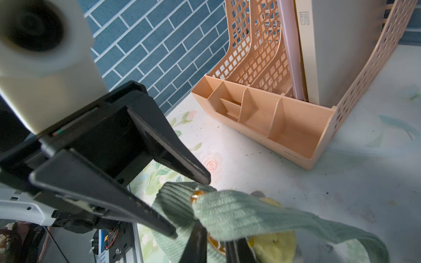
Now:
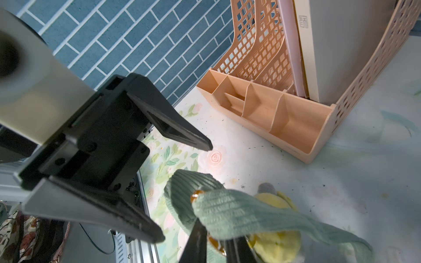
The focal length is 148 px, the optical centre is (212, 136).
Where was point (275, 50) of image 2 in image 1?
[270, 58]
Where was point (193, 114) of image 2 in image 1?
[187, 121]
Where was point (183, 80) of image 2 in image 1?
[177, 88]
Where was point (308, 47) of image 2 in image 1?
[309, 45]
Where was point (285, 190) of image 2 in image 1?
[286, 199]
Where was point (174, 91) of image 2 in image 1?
[168, 98]
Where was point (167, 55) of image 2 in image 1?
[162, 62]
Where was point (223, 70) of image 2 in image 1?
[219, 77]
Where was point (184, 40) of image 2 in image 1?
[179, 48]
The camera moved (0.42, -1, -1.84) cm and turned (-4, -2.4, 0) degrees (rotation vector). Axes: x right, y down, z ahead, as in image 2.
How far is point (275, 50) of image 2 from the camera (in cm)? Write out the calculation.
In image 1: (270, 58)
Lens distortion: small, but non-square pixels can throw off triangulation
Estimated depth ≈ 42.9 cm
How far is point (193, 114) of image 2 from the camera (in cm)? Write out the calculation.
In image 1: (187, 121)
Lens distortion: small
Corrected for the turn = (187, 121) rotated by (4, 2.4, 0) degrees = (193, 111)
Parallax in y = 111 − 114 = -3 px, too small to triangulate
Estimated depth ≈ 53.0 cm
